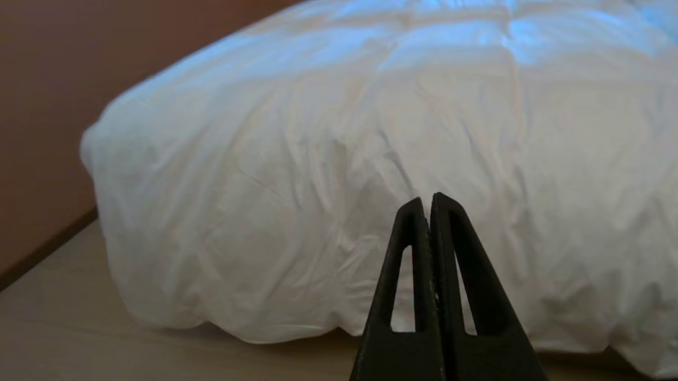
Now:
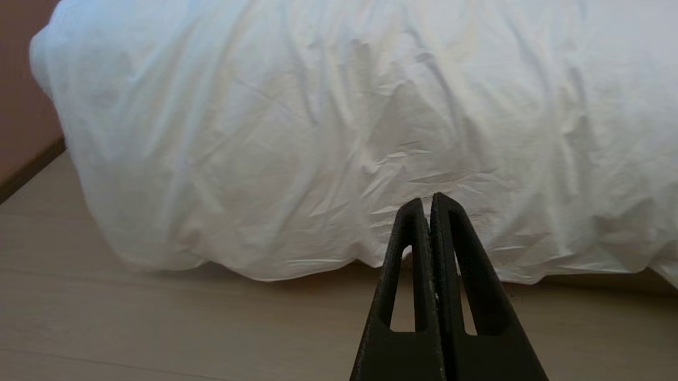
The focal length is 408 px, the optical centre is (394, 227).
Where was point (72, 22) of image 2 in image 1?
[117, 121]
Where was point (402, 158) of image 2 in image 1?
[373, 239]
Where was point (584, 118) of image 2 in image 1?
[526, 211]
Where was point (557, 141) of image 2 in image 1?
[505, 230]
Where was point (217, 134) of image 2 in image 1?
[219, 213]
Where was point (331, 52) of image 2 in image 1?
[316, 149]
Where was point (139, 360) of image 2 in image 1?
out of view
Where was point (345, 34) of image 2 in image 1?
[327, 135]
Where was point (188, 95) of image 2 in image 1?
[198, 180]
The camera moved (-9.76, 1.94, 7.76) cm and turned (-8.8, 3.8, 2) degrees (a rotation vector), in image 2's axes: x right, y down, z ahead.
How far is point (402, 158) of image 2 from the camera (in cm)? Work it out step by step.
Same point in image 1: (373, 239)
Lens distortion: small
With the camera's turn undone = (373, 239) rotated by (8.8, -3.8, -2) degrees = (345, 177)
Parallax in x = 345 − 402 = -57 px
Pixels from centre = 345 − 394 = -49 px
Depth = (focal length × move right − pixels from centre × move ahead) ÷ parallax = (408 × (-9.76) − (-49) × 7.76) ÷ (-57) = (-3982.08 − (-380.24)) ÷ (-57) = -3601.84 ÷ (-57) = 63.2 cm
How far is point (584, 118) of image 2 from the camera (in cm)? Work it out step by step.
Same point in image 1: (526, 211)
Lens distortion: small
With the camera's turn undone = (526, 211) rotated by (8.8, -3.8, -2) degrees = (497, 144)
Parallax in x = 497 − 584 = -87 px
Pixels from centre = 497 − 394 = 103 px
Depth = (focal length × move right − pixels from centre × move ahead) ÷ parallax = (408 × (-9.76) − 103 × 7.76) ÷ (-87) = (-3982.08 − 799.28) ÷ (-87) = -4781.36 ÷ (-87) = 55.0 cm
